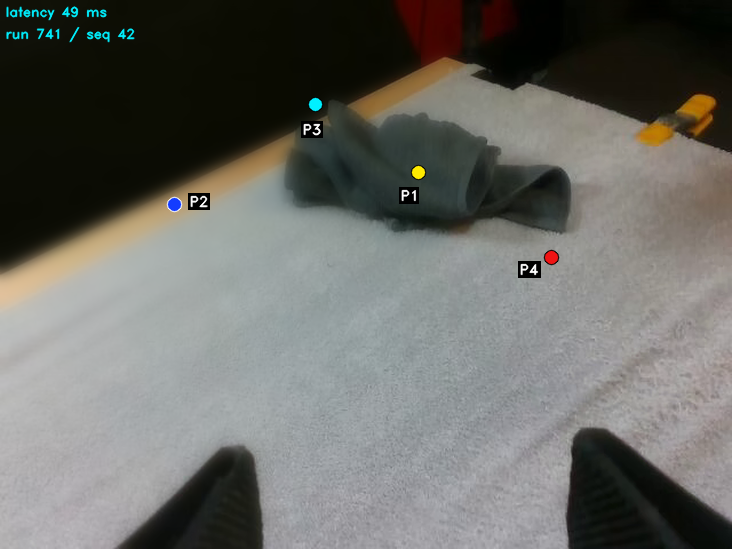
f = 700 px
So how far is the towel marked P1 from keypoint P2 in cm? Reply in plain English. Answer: ~23.9 centimetres
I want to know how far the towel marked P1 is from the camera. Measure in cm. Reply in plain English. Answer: Its depth is about 66.3 centimetres.
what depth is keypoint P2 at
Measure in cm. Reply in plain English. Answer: The camera is 68.2 centimetres from keypoint P2.
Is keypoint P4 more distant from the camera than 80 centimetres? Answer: No.
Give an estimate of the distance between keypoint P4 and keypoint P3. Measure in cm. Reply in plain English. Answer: roughly 50.2 centimetres
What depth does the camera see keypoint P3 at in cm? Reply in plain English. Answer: Estimated at 96.4 centimetres.
